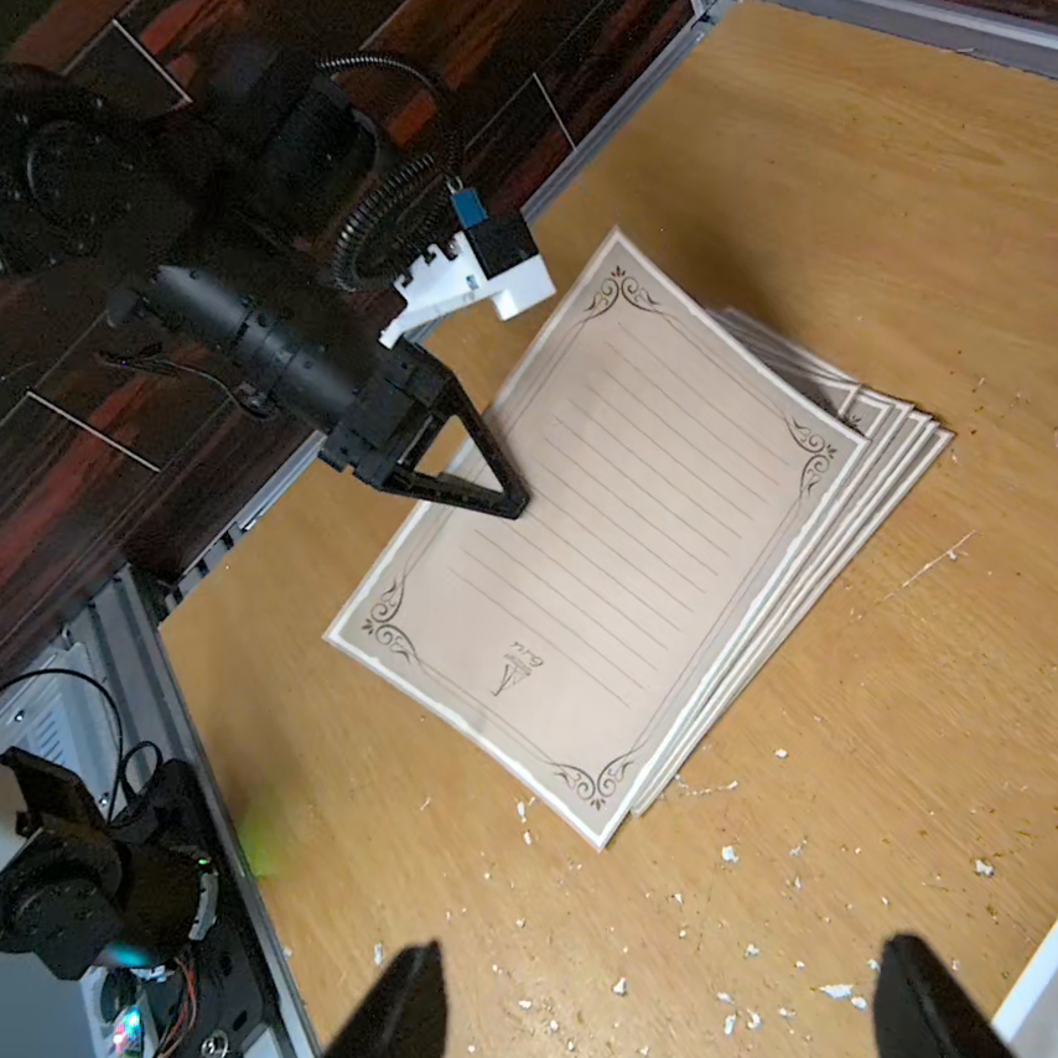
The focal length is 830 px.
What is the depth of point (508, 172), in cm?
74.5
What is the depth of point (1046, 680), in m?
0.385
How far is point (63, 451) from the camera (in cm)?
65.0
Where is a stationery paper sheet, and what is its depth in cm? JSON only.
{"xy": [629, 546], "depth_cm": 49.4}
